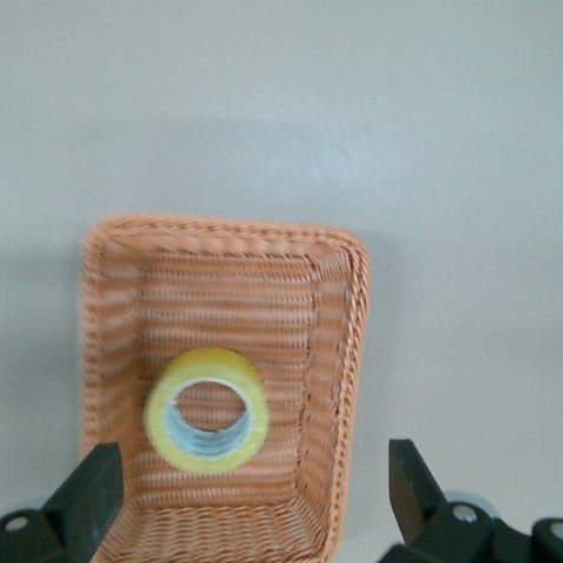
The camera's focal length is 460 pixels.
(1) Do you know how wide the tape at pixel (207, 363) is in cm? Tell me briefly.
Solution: Somewhere near 11.3 centimeters.
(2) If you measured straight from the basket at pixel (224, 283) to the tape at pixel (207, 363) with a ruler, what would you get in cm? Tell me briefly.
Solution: Somewhere around 7.8 centimeters.
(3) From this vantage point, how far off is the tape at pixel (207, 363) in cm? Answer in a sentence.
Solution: It's about 41.3 centimeters away.
